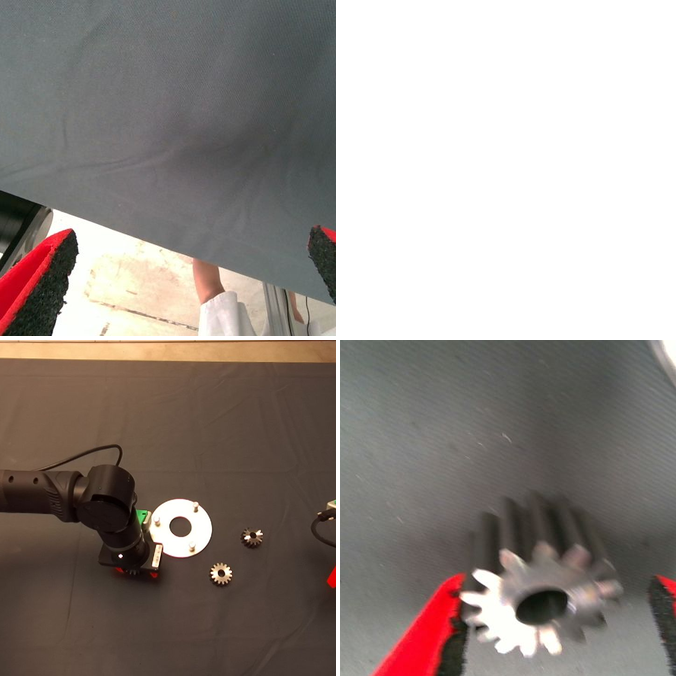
- camera range to the planetary gear located at (535, 582): 7.2cm.
- distance from the planetary gear located at (535, 582) to the point at (545, 379): 4.9cm.
- sensor-to-point at (668, 413) distance: 7.6cm.
- farther item, the point at (668, 502) vs the point at (490, 341): The point at (668, 502).
- the point at (520, 495) z-depth: 8.6cm.
